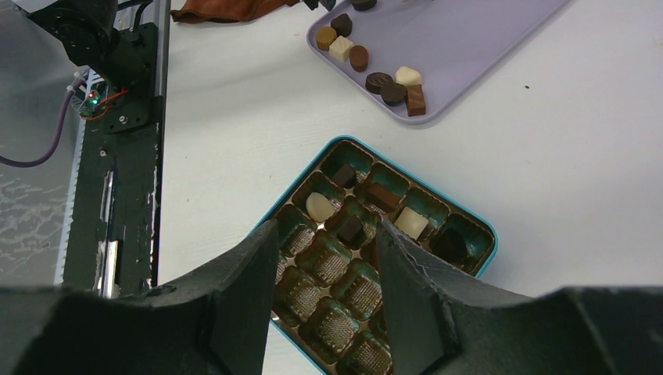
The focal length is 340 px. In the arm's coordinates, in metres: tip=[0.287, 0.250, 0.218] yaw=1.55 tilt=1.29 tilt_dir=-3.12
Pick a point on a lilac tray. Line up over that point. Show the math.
Lilac tray: at (447, 38)
Going straight down, the gripper lands at: (358, 284)
Error right in the picture ≈ 0.125 m
Error up in the picture ≈ 0.303 m
Picture right, in the arm's axes = (cos(yaw), sin(yaw)) = (cos(1.55), sin(1.55)) = (0.021, 1.000)
Picture up, in the arm's axes = (-sin(yaw), cos(yaw)) = (-1.000, 0.021)
Move = error right * picture right + error up * picture up = 0.125 * (0.021, 1.000) + 0.303 * (-1.000, 0.021) = (-0.300, 0.131) m
New position = tip + move = (0.287, 0.250) + (-0.300, 0.131) = (-0.013, 0.381) m
Distance to move = sqrt((-0.300)^2 + 0.131^2) = 0.327 m
Lined up before the move (within 0.02 m)? 0.327 >= 0.02, so no
